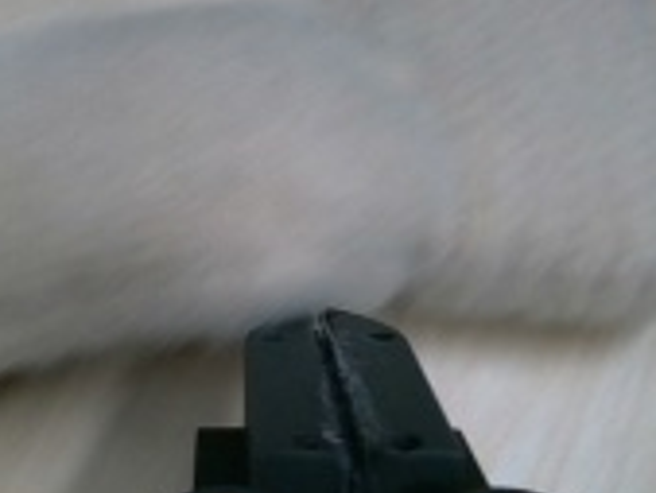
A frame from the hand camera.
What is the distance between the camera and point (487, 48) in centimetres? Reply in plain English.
Depth: 14.1 cm.
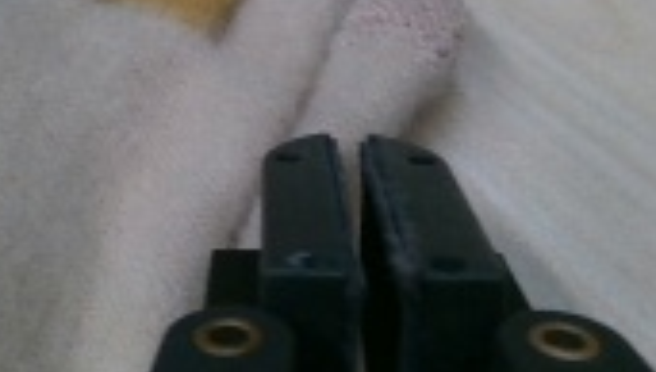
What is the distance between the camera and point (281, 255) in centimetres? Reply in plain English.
Depth: 7.5 cm.
